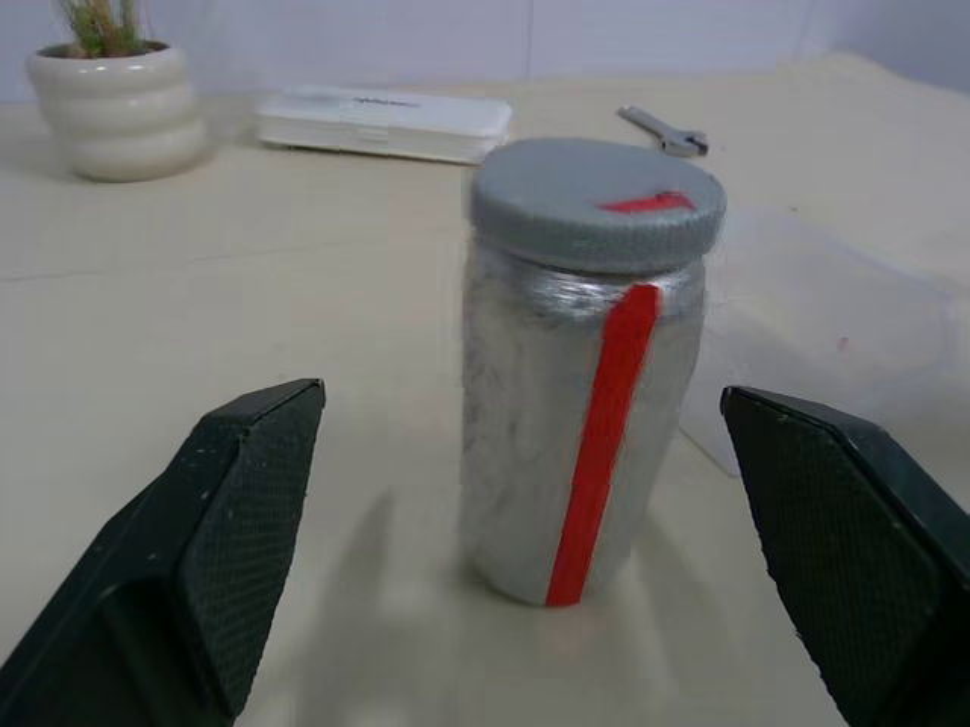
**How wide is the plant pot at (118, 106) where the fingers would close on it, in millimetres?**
88

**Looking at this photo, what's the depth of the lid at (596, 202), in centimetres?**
10.8

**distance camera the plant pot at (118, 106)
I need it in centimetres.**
36.3

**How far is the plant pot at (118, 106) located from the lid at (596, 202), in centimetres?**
37.8

